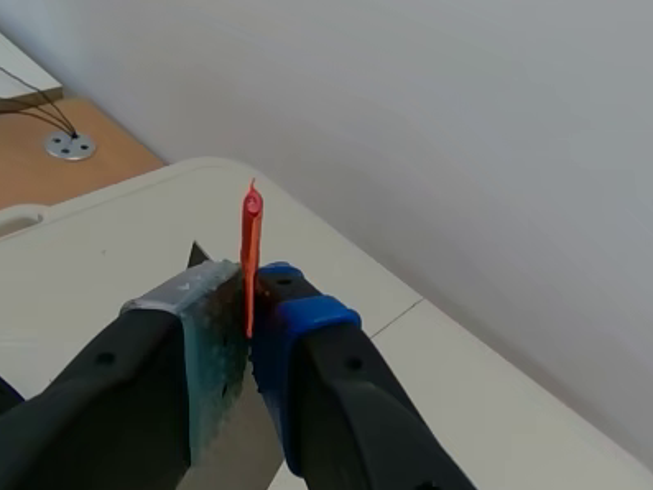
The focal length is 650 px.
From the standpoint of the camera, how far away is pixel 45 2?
105.1 cm

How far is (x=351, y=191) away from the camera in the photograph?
789 mm

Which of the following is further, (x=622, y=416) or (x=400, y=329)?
(x=622, y=416)

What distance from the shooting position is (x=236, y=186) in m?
0.647

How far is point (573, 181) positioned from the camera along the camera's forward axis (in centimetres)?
61.0

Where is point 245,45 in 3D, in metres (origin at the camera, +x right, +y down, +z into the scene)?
(-0.100, -0.248, 0.807)

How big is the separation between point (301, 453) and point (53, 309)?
42.4 cm

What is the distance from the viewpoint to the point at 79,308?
1.588 feet

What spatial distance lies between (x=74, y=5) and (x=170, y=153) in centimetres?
27.8

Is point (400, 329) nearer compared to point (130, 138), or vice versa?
point (400, 329)

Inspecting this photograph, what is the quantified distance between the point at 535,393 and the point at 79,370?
0.517 m

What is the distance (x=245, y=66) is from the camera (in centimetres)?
82.2

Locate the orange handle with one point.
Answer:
[249,267]

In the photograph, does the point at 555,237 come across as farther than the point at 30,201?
No

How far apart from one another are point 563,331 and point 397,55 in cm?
33.6

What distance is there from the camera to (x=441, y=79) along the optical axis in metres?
0.656

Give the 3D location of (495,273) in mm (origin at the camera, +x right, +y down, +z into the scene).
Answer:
(183, 31, 701)

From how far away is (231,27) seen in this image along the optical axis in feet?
2.665
